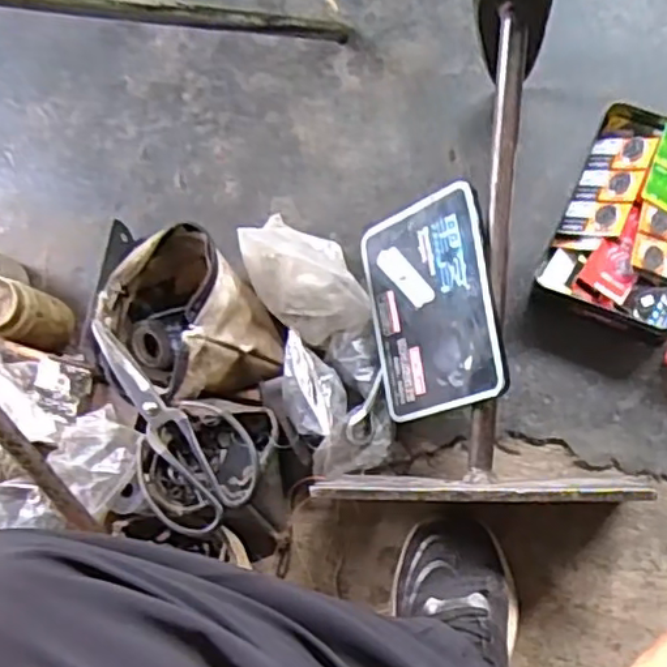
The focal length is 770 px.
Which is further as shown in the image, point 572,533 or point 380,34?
point 380,34

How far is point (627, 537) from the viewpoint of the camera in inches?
23.20

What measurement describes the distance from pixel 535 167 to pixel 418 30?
159mm

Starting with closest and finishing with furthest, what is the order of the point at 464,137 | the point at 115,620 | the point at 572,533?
the point at 115,620 → the point at 572,533 → the point at 464,137

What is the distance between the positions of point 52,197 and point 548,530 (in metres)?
0.534

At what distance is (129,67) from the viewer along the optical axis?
759 millimetres

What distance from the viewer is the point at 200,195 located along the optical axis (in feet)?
2.366

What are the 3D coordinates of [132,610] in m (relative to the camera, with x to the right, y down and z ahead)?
(-0.075, 0.104, 0.277)

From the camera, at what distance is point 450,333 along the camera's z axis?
58.3 centimetres

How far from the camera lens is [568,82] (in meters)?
0.668

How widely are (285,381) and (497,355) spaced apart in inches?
6.60

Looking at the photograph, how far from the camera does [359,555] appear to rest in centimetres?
62.9

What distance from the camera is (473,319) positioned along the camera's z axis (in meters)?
0.566

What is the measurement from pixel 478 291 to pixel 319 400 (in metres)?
0.142

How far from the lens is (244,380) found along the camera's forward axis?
2.117ft

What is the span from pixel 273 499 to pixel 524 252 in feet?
0.950

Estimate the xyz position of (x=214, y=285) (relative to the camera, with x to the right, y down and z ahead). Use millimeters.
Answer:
(-90, -32, 607)

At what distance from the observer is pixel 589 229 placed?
2.004 feet

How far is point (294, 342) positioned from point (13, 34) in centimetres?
44.2

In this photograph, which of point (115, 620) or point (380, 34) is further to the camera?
point (380, 34)

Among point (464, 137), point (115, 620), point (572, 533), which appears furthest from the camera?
point (464, 137)

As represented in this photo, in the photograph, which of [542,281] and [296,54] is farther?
[296,54]

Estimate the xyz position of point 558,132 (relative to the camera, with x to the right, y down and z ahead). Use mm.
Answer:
(186, -160, 663)
